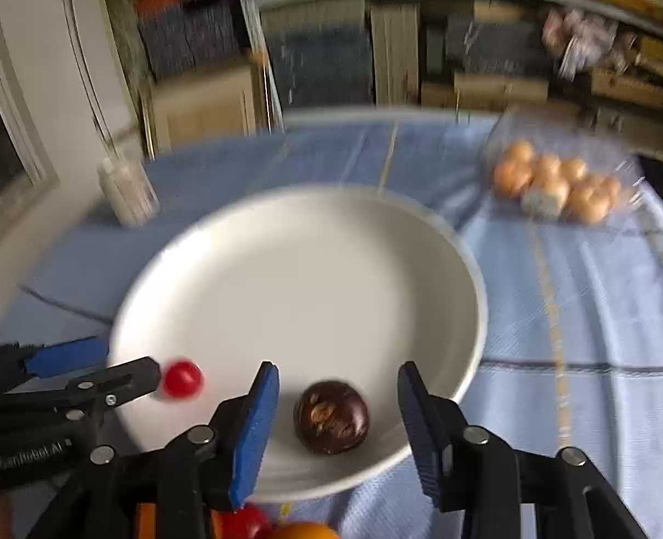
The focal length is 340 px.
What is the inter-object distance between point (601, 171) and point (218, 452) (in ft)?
1.266

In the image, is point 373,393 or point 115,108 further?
point 115,108

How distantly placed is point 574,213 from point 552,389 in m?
0.194

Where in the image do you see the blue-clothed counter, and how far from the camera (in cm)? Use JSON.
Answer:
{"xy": [590, 337], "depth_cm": 18.4}

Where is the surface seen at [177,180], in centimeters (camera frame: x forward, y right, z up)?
(47.8, -24.0, 14.1)

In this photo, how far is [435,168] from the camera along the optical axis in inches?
14.65

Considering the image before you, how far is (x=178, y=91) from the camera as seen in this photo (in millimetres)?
1162

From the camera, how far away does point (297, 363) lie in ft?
0.687

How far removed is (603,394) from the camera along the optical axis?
0.153 metres

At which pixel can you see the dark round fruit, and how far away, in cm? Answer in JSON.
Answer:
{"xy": [332, 417], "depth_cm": 15.3}

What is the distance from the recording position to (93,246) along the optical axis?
385 millimetres

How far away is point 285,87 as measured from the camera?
3.906 ft

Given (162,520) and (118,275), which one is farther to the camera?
(118,275)

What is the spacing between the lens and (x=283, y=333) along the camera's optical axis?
0.229 metres

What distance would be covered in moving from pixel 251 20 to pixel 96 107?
745 millimetres

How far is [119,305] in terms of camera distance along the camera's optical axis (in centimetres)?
29.0

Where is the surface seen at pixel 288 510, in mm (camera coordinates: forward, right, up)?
(146, -24, -128)

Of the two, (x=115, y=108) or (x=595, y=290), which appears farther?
(x=115, y=108)

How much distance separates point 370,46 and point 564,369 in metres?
1.208

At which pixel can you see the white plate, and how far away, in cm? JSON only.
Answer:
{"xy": [299, 266], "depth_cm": 27.5}
